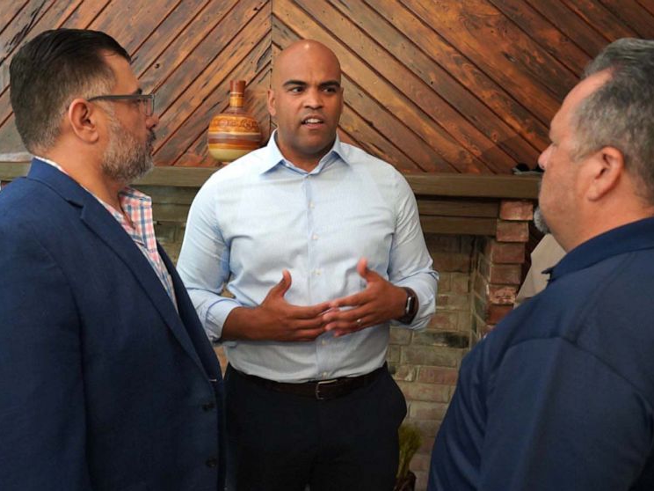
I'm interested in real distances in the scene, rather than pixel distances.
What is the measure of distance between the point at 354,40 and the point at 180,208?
1.03 meters

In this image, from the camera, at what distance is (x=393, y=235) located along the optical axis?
7.04ft

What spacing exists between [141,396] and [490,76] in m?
2.19

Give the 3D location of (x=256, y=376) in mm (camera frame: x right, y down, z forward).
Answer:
(-205, 377, 2018)

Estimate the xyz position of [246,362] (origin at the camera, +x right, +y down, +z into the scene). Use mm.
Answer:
(-233, 337, 2019)

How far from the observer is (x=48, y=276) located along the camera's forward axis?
1.15 meters

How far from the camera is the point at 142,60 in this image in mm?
3076

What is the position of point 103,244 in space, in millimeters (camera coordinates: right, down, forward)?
(-417, -2, 1290)

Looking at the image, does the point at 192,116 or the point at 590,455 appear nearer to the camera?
the point at 590,455

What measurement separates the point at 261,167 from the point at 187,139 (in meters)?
1.11

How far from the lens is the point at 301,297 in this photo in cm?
201

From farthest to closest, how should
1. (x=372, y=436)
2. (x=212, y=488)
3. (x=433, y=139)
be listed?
(x=433, y=139) > (x=372, y=436) > (x=212, y=488)

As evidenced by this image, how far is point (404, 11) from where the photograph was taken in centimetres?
297

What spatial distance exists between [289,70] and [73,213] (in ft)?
3.37

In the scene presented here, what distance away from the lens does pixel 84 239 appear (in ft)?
4.12

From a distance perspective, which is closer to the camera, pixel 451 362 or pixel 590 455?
pixel 590 455

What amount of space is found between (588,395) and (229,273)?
1.46m

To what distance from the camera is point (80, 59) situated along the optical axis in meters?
1.38

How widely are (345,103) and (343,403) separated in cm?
147

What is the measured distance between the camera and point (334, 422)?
1949 millimetres

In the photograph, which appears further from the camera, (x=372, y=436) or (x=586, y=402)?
(x=372, y=436)

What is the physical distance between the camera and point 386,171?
2.18 m

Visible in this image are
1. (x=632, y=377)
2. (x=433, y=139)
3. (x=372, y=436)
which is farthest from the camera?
(x=433, y=139)
